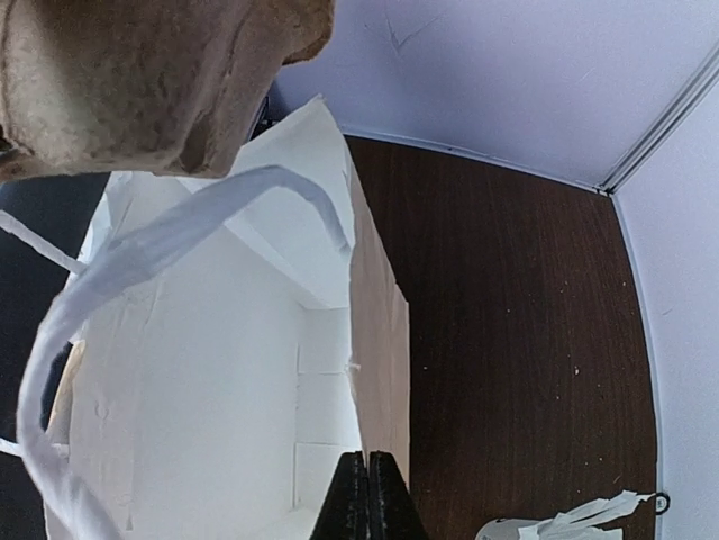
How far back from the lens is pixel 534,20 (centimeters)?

About 44.2 cm

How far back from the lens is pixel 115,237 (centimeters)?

About 13.9 cm

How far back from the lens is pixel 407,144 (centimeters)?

About 62.0 cm

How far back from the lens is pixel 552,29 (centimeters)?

About 44.8 cm

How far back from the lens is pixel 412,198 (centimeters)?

About 56.8 cm

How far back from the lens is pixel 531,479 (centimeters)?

About 40.7 cm

